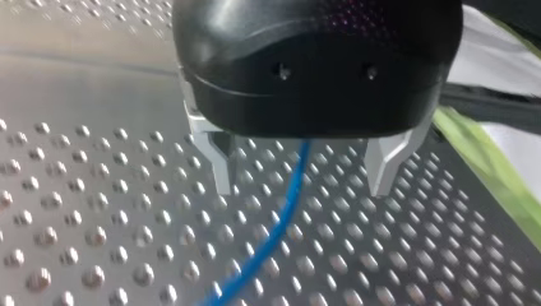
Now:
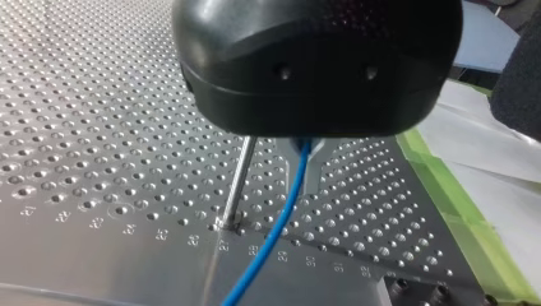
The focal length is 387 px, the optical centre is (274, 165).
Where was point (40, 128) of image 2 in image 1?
out of view
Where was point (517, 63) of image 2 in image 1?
out of view
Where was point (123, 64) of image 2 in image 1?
out of view
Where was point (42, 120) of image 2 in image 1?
out of view
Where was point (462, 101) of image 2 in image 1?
out of view
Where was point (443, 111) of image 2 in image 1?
out of view
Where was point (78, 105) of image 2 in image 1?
out of view
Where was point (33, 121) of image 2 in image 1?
out of view
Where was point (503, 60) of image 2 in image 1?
out of view
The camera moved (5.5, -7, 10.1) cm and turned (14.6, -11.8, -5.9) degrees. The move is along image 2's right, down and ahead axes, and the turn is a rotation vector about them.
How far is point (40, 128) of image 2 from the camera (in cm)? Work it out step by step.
In image 1: out of view, so can't triangulate
Estimated depth ≈ 30.5 cm
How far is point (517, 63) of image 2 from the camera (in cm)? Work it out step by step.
In image 1: out of view, so can't triangulate
Estimated depth ≈ 75.7 cm
